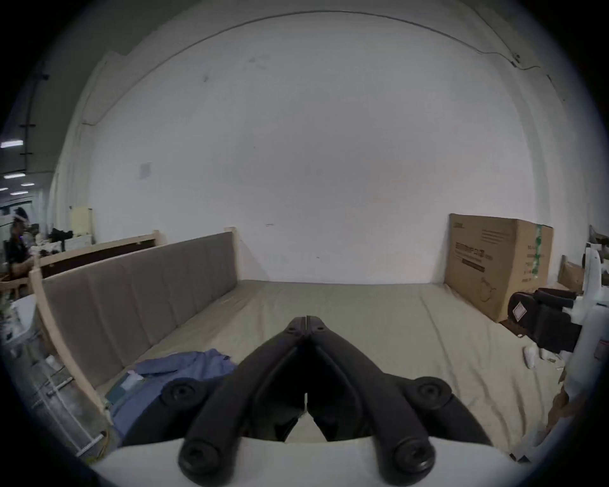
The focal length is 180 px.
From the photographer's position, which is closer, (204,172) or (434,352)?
(434,352)

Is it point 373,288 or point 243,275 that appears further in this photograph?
point 243,275

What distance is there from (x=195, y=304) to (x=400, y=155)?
4.818 ft

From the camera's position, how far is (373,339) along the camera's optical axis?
0.580m

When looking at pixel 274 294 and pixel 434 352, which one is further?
pixel 274 294

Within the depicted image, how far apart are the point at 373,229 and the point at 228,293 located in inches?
38.46

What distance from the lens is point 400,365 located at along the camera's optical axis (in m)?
0.431

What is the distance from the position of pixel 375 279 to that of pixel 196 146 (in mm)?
1664

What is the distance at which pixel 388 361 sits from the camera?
1.508 feet

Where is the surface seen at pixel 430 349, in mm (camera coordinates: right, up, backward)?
(443, -371, -466)

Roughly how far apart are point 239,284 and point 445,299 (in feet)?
4.246

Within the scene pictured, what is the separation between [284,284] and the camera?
1159 mm

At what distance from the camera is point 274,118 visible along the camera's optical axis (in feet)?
3.402

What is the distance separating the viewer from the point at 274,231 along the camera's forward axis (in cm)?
116.9

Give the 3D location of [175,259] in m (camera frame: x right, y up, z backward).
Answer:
(-0.559, -0.065, -0.654)

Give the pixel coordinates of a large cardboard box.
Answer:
(494, 262)

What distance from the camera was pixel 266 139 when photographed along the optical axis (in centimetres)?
107.1

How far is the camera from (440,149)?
915 mm
